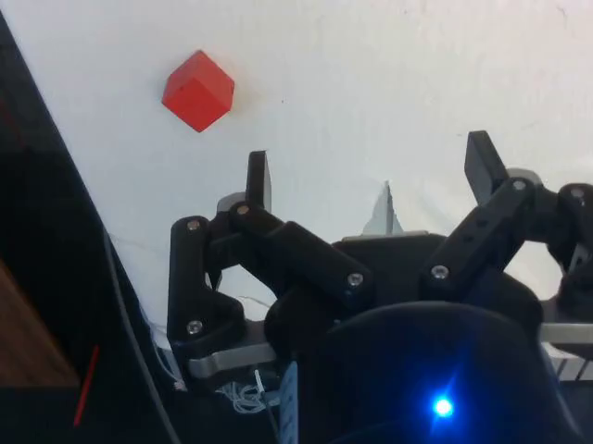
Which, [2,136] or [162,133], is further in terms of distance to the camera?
[2,136]

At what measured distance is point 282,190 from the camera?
70.5 cm

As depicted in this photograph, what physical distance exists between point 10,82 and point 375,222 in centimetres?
108.0

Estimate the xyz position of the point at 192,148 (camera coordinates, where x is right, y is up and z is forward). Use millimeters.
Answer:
(-124, 98, 659)

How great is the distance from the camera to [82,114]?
62.7 centimetres

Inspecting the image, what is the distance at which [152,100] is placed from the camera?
612 millimetres

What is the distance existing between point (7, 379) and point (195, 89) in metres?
0.856

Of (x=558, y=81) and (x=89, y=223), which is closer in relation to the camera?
(x=558, y=81)

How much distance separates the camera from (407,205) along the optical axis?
0.720 m

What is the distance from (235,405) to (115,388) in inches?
10.10

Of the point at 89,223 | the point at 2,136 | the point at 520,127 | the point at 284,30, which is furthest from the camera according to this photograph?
the point at 2,136

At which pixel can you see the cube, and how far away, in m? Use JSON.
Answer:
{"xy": [197, 91], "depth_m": 0.543}

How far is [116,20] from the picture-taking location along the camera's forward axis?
0.548 meters

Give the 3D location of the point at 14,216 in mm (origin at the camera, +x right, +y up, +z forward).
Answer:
(-696, 37, 1393)

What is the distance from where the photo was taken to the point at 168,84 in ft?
1.887

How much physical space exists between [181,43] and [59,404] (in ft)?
2.722

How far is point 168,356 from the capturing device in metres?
0.997

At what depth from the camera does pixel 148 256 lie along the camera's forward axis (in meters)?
0.800
